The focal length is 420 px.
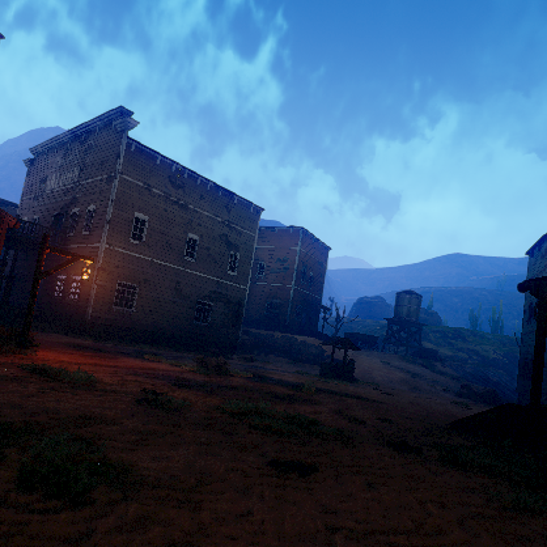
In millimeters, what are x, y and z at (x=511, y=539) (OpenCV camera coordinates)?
(2018, 2293, 3729)

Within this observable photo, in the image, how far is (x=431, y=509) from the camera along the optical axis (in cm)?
413

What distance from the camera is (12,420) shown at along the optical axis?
15.4 feet

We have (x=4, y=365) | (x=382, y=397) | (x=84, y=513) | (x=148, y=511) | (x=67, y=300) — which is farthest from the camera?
(x=67, y=300)

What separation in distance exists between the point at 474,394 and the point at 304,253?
21.9m

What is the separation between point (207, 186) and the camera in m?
27.4

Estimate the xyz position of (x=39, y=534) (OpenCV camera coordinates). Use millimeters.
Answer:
(-1499, 1675, 2487)

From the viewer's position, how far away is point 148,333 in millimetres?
24127

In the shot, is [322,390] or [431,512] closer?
[431,512]

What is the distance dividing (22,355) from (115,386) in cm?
403

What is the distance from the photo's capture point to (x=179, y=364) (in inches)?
589

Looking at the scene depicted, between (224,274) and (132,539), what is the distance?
26.4 m

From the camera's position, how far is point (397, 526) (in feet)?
12.0

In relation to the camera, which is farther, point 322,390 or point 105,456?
point 322,390

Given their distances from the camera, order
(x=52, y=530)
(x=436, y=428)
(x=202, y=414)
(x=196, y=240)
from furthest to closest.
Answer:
(x=196, y=240) > (x=436, y=428) > (x=202, y=414) > (x=52, y=530)

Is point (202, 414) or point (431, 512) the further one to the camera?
point (202, 414)

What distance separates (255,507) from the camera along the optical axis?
359 cm

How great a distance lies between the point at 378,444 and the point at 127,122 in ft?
69.7

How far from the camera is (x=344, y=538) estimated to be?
3.26 meters

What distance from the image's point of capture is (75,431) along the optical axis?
186 inches

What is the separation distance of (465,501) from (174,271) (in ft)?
74.1

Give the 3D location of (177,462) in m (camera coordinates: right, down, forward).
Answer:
(-1.05, 2.05, 4.37)

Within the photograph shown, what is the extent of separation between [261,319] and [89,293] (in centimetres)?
2426
